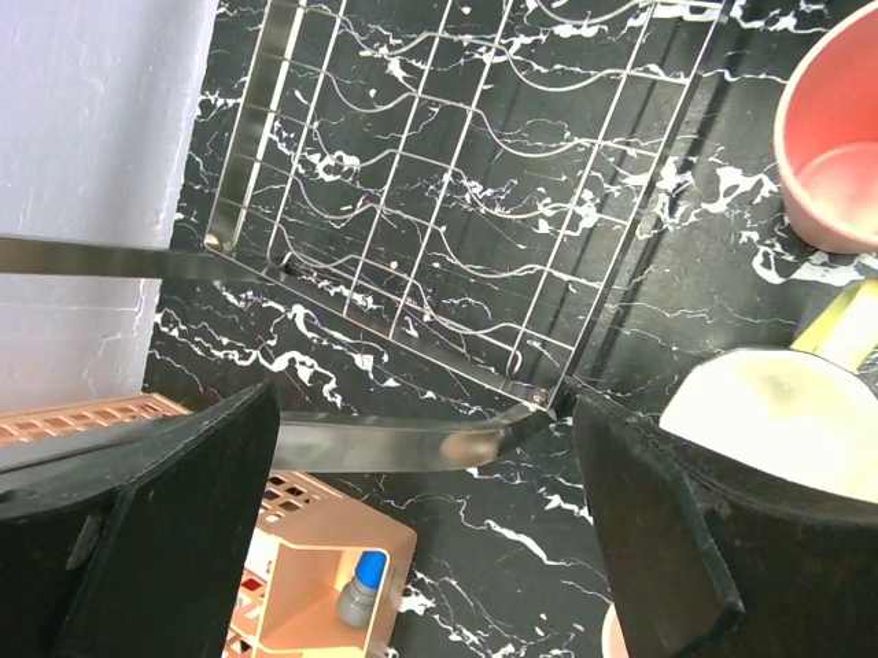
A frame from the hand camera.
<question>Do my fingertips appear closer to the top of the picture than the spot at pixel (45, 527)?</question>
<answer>Yes.</answer>
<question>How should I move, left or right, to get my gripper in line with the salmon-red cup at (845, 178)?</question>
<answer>Right.</answer>
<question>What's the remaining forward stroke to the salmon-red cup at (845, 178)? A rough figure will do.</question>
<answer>166mm.</answer>
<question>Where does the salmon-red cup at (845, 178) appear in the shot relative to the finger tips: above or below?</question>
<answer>Above.</answer>
